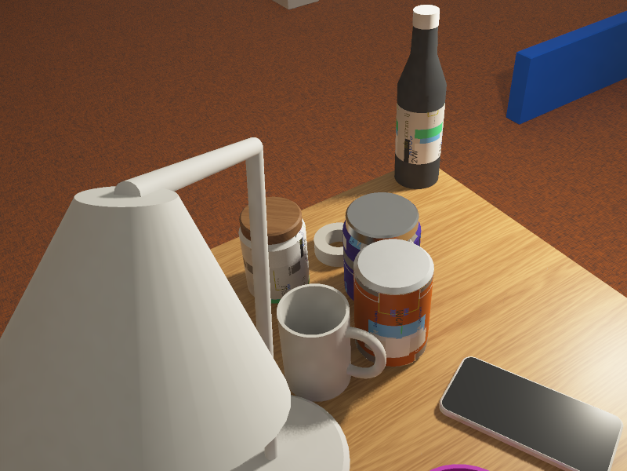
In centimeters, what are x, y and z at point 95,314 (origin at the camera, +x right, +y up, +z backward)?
(-7.8, -2.8, -22.8)

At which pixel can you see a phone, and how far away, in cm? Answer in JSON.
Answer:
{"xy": [532, 417], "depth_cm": 57.4}

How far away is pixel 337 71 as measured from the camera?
277.5cm

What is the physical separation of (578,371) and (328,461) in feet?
0.862

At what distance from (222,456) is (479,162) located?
6.801 feet

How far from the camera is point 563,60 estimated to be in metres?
2.294

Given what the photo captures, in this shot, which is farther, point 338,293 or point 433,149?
point 433,149

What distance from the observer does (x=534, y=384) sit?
60.1 cm

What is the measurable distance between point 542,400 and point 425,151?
353 mm

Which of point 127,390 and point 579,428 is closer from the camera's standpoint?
point 127,390

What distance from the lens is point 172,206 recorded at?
0.820 feet

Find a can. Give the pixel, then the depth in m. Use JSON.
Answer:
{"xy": [393, 299], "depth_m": 0.569}

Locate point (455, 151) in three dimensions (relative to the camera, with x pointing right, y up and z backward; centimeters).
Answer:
(50.1, 29.7, -225.3)

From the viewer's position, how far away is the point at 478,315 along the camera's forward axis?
68.1 cm

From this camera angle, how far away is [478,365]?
2.037 ft

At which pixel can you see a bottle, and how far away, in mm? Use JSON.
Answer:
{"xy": [420, 105], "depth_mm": 776}

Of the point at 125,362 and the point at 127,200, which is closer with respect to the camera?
the point at 125,362

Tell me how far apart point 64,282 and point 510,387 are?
1.558 ft

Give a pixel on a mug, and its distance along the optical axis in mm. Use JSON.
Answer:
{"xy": [325, 353], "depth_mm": 565}

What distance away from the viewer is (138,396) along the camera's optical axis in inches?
8.83

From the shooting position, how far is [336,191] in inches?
83.10
